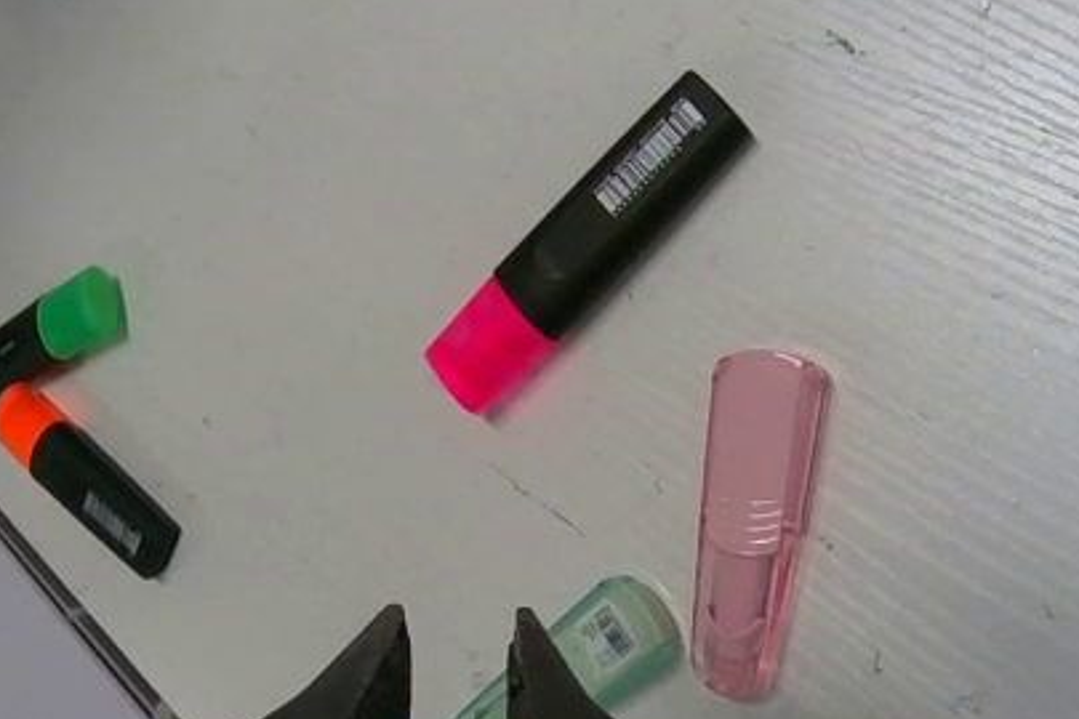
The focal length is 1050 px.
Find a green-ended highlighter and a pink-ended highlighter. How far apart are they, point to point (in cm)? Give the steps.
Green-ended highlighter: at (78, 318), depth: about 38.9 cm
Pink-ended highlighter: at (771, 392), depth: about 24.7 cm
Gap across the image: about 22.6 cm
Depth gap = 38.9 - 24.7 = 14.2 cm
Straight-line distance = sqrt(gap across the image^2 + depth gap^2) = sqrt(22.6^2 + 14.2^2) = 26.7 cm
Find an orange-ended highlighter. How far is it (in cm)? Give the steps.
Location: (59, 456)
Opposite edges: (61, 503), (108, 456)
Size in the image = sqrt((108 - 61)^2 + (503 - 456)^2) = 66 px
Real size: about 2.6 cm
Depth = focal length * real size / size in the image = 1050 * 2.6 / 66 = 41.4 cm
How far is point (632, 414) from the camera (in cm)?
28.1
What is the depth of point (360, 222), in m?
0.330
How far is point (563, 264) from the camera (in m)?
0.274
